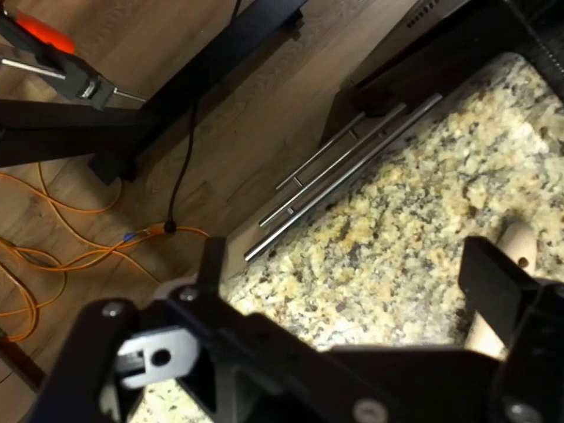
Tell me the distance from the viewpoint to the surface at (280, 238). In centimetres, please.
Its depth is about 29.2 centimetres.
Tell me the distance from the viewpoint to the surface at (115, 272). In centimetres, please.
Its depth is about 120.4 centimetres.
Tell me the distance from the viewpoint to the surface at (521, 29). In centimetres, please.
Its depth is about 23.7 centimetres.
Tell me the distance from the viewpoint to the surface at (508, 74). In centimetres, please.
Its depth is about 25.2 centimetres.
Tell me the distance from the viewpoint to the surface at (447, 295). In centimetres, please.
Its depth is about 27.7 centimetres.
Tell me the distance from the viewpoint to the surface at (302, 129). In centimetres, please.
Its depth is about 111.5 centimetres.
